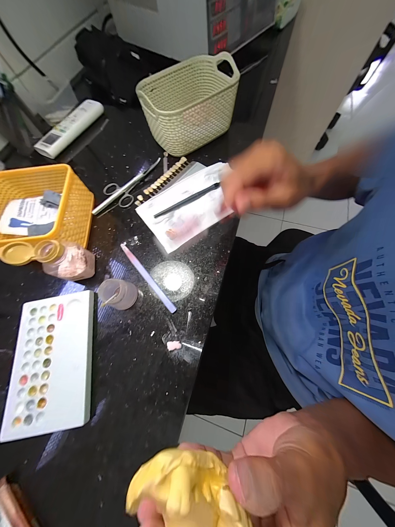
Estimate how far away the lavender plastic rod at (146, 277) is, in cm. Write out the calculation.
Edge pixels: (120, 244), (174, 312)
True size across the line of sight ≈ 13.0 cm
Size in pixels = sqrt((174 - 120)^2 + (312 - 244)^2) = 87 px
Focal length ≈ 170 px
Distance from the camera = focal length * true size / size in pixels = 170 * 13.0 / 87 = 25.4 cm
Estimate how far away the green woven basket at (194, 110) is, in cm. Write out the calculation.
Edge pixels: (144, 116), (239, 73)
True size across the line of sight ≈ 20.0 cm
Size in pixels = sqrt((239 - 144)^2 + (116 - 73)^2) = 104 px
Distance from the camera = focal length * true size / size in pixels = 170 * 20.0 / 104 = 32.7 cm
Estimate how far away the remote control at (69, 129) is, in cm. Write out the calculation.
Edge pixels: (41, 155), (98, 102)
True size across the line of sight ≈ 17.3 cm
Size in pixels = sqrt((98 - 41)^2 + (155 - 102)^2) = 78 px
Distance from the camera = focal length * true size / size in pixels = 170 * 17.3 / 78 = 37.7 cm
